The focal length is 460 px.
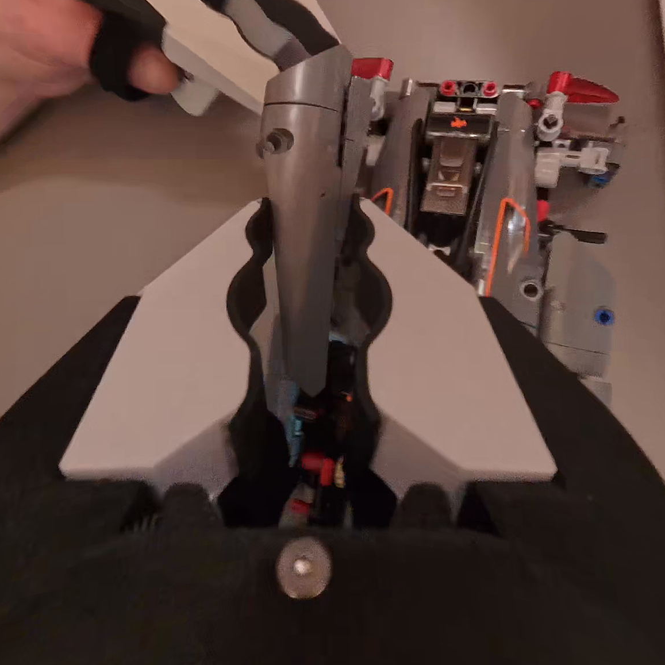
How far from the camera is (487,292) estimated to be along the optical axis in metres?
0.154

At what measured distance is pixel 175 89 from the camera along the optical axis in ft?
0.643

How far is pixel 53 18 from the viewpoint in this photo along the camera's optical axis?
6.91 inches

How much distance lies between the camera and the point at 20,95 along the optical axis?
24.7 cm

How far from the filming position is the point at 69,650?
49 mm

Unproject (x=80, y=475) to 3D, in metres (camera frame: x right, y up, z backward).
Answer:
(-0.034, -0.018, -0.065)

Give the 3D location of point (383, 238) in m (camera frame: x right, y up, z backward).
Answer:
(0.012, 0.024, -0.110)

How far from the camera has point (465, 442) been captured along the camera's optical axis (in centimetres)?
7.2

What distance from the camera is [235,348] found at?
82 millimetres

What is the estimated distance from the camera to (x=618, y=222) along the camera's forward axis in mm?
196

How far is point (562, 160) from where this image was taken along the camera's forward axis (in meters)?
0.166

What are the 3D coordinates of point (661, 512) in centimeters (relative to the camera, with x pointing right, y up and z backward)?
(4.1, -2.1, -6.6)
